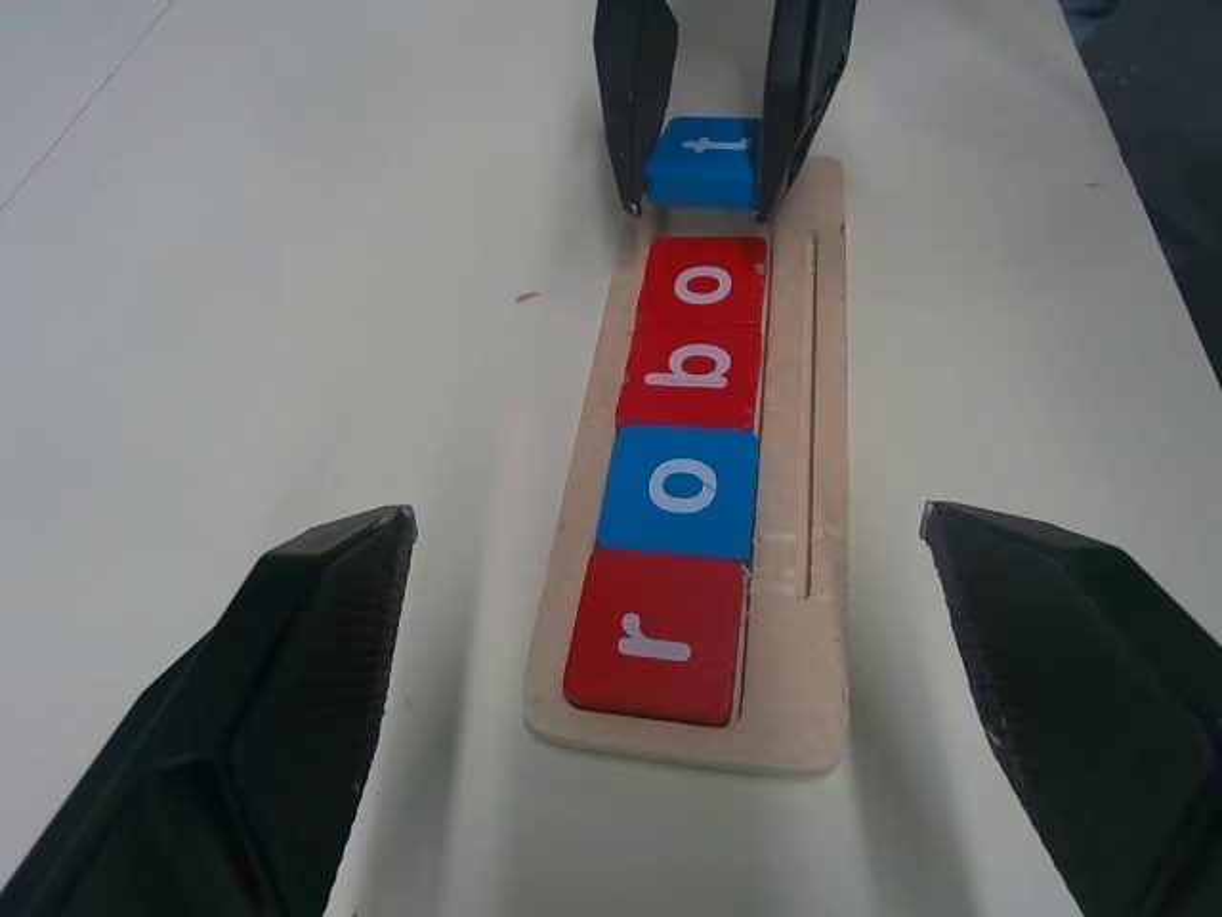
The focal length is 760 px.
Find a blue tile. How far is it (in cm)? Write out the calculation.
Position in the image: (680, 482)
Opposite edges: (607, 481), (755, 498)
Apparent size = √((755 − 607)² + (498 − 481)²) = 149 px
True size ≈ 2.8 cm
Distance from the camera = focal length × true size / apparent size = 760 × 2.8 / 149 = 14.3 cm
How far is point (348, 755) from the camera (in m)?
0.080
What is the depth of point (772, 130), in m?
0.162
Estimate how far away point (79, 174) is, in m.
0.281
